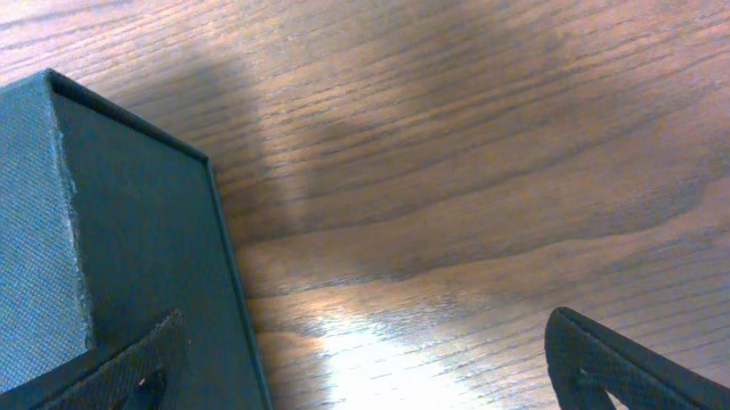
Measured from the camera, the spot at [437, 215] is 15.7 cm away.
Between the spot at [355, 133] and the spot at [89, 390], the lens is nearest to the spot at [89, 390].
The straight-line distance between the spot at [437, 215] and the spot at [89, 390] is 12.5 cm.
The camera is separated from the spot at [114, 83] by 19.2 cm.
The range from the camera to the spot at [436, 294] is 15.2 cm.
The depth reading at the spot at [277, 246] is 16.5 cm.
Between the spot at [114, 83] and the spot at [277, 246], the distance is 12.6 cm.
